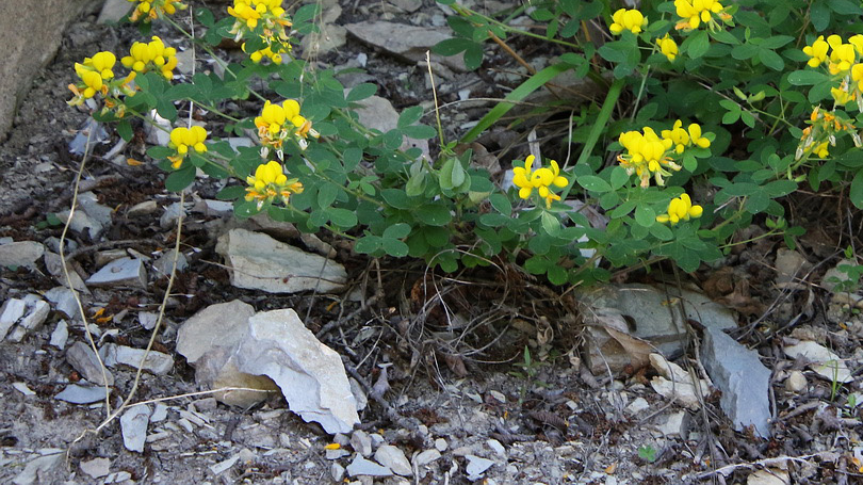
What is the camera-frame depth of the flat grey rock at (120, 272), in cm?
187.0
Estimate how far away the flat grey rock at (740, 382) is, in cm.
185.9
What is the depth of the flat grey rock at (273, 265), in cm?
187.2
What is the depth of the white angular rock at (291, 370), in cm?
180.9
